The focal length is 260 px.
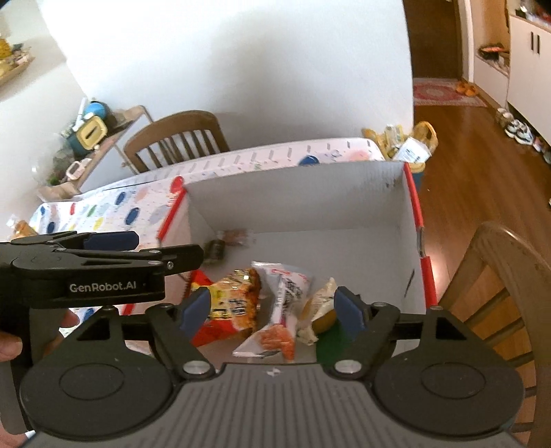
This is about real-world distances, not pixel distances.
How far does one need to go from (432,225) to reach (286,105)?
891mm

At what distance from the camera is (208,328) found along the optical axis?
23.6 centimetres

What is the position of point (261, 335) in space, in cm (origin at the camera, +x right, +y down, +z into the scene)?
(-1.0, 9.3, 21.4)

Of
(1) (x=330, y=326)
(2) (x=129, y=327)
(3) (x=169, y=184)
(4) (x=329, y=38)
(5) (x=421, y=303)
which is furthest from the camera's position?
(4) (x=329, y=38)

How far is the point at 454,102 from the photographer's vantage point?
162.1 centimetres

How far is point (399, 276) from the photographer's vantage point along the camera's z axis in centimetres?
26.2

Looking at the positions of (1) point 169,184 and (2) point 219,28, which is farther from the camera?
(2) point 219,28

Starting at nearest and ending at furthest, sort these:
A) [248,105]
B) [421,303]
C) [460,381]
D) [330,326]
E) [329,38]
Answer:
[460,381]
[421,303]
[330,326]
[329,38]
[248,105]

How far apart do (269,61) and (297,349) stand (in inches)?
40.78

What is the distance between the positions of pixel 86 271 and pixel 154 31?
119.5cm

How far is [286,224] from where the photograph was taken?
33.9cm

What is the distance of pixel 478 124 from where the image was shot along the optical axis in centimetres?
140.7

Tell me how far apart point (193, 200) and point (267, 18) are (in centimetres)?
87.0

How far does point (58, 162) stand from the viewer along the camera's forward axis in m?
0.834

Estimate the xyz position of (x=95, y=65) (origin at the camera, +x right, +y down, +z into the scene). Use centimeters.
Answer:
(-91.1, -84.7, 88.1)

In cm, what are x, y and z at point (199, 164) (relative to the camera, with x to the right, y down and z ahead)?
(-16.5, -14.8, 55.1)

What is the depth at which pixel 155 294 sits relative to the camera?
120mm

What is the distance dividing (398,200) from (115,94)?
1409mm

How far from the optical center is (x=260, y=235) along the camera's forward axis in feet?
1.184

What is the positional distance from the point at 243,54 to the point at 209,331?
1038mm

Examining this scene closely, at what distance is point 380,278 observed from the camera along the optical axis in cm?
26.9

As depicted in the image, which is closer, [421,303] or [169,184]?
[421,303]

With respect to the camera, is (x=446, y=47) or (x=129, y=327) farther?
(x=446, y=47)
